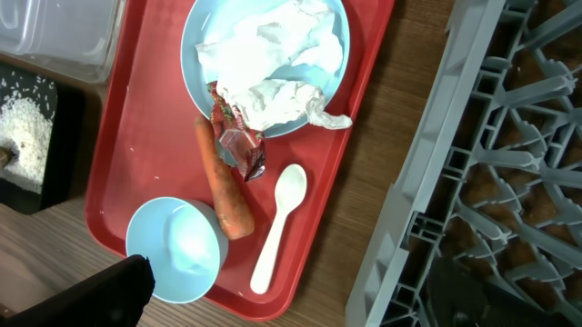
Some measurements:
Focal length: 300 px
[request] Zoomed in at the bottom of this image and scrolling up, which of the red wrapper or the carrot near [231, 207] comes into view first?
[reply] The carrot.
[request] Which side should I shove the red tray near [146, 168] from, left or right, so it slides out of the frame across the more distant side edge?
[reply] Left.
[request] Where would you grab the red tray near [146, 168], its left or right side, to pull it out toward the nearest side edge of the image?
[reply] Left.
